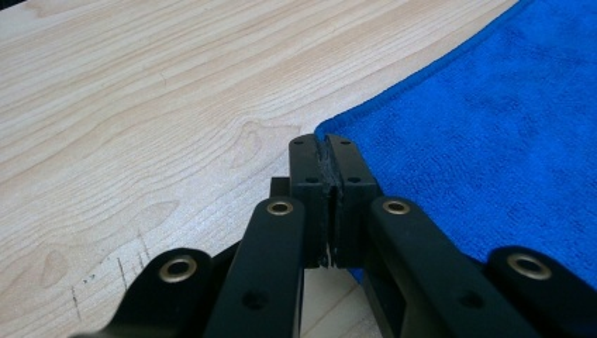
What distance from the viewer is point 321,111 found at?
0.154m

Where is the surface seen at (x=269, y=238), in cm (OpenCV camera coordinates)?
(-0.6, 1.5, 6.7)

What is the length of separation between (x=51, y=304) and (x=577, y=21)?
291mm

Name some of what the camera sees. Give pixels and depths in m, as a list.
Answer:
- blue cloth (493, 141): 0.132 m

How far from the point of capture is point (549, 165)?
0.135 meters

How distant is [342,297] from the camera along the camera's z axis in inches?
4.69

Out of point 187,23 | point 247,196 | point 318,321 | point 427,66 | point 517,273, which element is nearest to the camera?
point 517,273

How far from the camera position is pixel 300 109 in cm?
15.6

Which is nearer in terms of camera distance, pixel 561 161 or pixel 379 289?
pixel 379 289

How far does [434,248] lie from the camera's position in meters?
0.063

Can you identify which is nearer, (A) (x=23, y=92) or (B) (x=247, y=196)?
(B) (x=247, y=196)

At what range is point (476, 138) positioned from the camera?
0.133 m

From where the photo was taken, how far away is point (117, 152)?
15.2 cm

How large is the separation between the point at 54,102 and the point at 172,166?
0.085 metres

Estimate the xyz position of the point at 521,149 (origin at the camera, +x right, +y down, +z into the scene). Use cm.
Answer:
(9.5, -0.8, 12.9)

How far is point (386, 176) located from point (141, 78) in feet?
0.469

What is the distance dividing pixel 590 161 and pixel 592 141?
0.014m

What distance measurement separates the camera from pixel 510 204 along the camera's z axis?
4.56 inches
